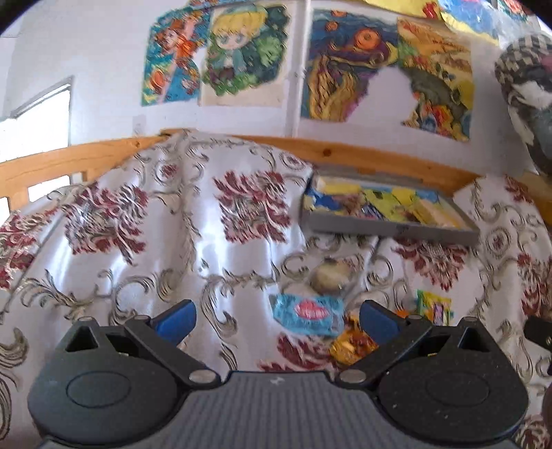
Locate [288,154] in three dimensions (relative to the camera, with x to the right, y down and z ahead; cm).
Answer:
(2.2, -20.1, 57.8)

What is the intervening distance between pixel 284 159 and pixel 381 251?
0.291m

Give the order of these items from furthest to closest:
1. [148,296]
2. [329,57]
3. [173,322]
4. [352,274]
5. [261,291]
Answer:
[329,57] → [352,274] → [261,291] → [148,296] → [173,322]

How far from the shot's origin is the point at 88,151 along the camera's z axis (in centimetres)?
38.5

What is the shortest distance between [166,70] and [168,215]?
633mm

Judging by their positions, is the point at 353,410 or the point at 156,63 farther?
the point at 156,63

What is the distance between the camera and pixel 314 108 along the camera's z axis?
0.650 meters

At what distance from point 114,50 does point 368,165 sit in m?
1.054

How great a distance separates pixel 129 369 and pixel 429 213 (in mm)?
553

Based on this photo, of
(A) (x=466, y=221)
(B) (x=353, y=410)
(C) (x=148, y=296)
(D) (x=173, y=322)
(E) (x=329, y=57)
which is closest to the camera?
(B) (x=353, y=410)

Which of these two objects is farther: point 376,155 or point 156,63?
point 156,63

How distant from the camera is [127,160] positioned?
1.370 ft

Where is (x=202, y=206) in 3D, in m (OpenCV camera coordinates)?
(-0.112, -0.049, 0.365)

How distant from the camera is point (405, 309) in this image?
33.7 cm

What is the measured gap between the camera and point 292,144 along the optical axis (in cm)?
63.5

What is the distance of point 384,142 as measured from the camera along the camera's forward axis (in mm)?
652

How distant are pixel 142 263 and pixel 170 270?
1.53 inches

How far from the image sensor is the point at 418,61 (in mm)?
530

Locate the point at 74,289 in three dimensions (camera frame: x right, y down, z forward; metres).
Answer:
(-0.199, 0.049, 0.187)

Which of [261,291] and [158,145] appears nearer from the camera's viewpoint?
[261,291]

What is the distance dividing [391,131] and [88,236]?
74.4 cm

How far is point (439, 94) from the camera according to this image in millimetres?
556

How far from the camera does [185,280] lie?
0.273 metres
